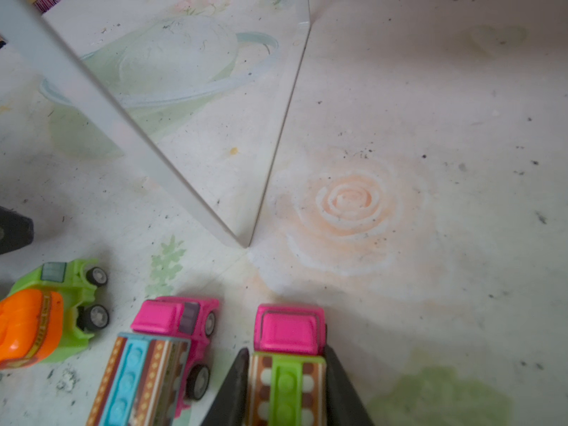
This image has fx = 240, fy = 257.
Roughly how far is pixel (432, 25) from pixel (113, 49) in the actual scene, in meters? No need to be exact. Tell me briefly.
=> ~0.32 m
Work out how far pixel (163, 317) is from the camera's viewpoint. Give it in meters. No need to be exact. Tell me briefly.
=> Around 0.09 m.
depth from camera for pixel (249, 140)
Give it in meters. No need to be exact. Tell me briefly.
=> 0.17 m or so.
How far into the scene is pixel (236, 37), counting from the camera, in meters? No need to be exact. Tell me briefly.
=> 0.24 m from the camera.
